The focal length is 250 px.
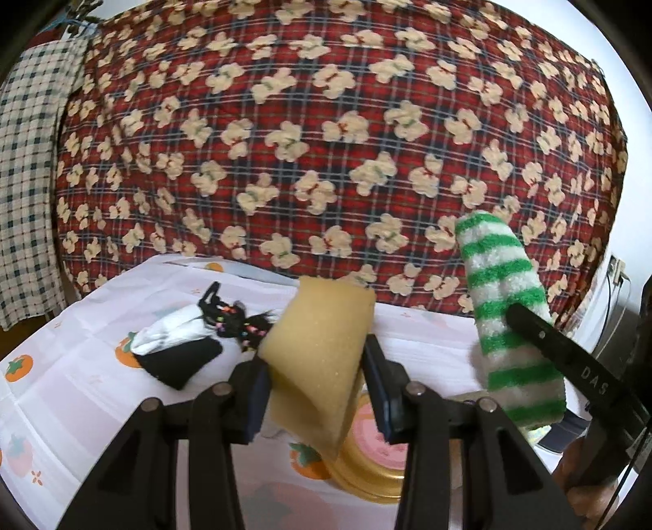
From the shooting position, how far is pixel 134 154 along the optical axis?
0.40 meters

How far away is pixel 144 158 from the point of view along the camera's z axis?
1.314 feet

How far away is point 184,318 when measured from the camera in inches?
10.73

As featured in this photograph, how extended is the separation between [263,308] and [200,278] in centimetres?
16.5

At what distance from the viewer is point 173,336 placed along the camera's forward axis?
25.1cm

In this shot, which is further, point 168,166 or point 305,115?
point 168,166

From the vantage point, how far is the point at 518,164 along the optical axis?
13.14 inches

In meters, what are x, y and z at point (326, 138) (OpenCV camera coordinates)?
(0.013, -0.234, 0.367)

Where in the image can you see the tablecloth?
(82,367)

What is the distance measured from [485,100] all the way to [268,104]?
0.40 meters

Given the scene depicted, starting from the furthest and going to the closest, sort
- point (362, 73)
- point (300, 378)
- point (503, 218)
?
1. point (503, 218)
2. point (362, 73)
3. point (300, 378)

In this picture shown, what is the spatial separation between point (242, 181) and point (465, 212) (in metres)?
0.41

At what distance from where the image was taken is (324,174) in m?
0.40

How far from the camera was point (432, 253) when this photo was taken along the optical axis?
431mm

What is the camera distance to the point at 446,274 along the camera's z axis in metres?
0.46

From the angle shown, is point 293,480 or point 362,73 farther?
point 362,73

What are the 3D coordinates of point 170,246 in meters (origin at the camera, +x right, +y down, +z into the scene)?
(-0.363, -0.079, 0.532)

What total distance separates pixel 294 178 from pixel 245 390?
15.25 inches
